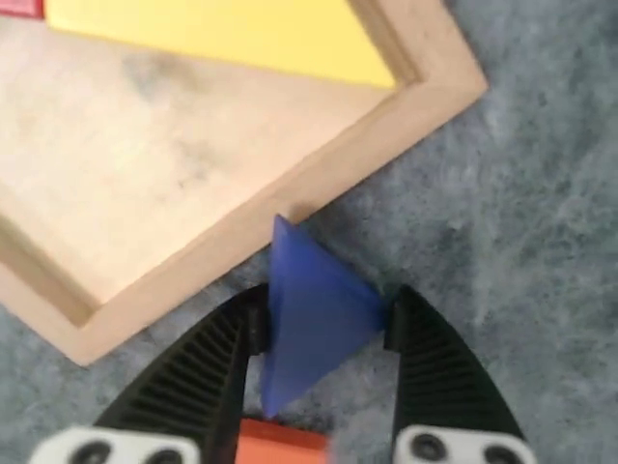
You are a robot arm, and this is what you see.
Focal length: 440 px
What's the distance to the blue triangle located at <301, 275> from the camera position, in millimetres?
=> From where the picture was taken, the blue triangle located at <301, 275> is about 111 millimetres away.
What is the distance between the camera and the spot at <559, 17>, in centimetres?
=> The spot at <559, 17> appears at a camera distance of 9.8 centimetres.
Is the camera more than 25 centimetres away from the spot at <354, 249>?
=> nope
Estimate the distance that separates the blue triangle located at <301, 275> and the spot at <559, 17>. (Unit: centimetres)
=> The 3D distance between the blue triangle located at <301, 275> and the spot at <559, 17> comes to 8.3 centimetres.
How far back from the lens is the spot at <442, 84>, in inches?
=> The z-distance from the camera to the spot at <442, 84> is 3.9 inches.
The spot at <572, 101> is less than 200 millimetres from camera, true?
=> yep
